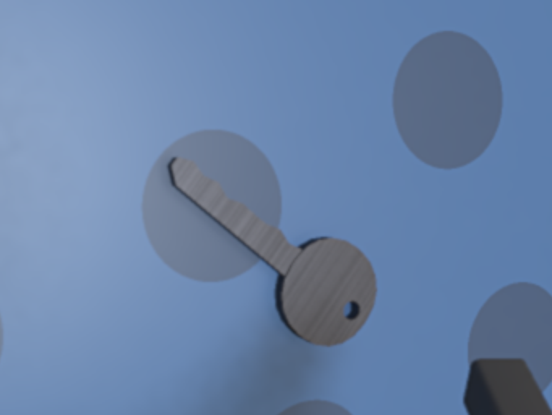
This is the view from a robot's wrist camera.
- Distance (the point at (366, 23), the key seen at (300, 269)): 52 millimetres
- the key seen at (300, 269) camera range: 161 millimetres
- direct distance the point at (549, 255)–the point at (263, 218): 76 millimetres
